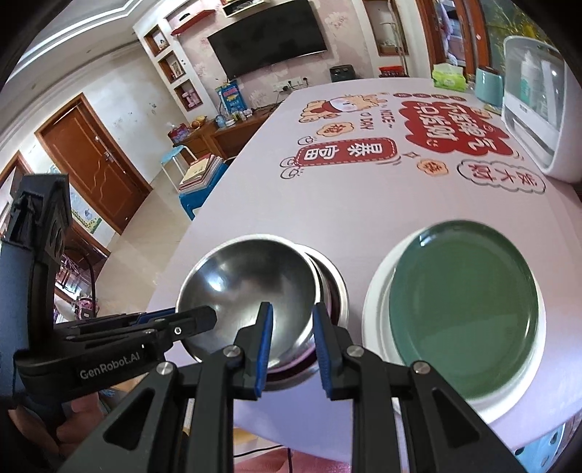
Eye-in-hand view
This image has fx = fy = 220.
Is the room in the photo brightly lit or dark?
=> The room is brightly lit.
Please report the distance between the lens and the green plate near 462,313. Round it.
=> 15 cm
Say how far the white plate near 375,291 is from the green plate near 462,313. Round it.
=> 9 cm
Measure how much further back pixel 377,254 is relative to pixel 194,378. Round it.
=> 19 cm
What distance separates the white plate near 375,291 from the camera? Round it.
=> 21 cm
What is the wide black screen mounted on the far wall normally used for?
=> It is normally used for watching TV programmes and videos.
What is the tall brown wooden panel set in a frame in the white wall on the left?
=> It is a door.
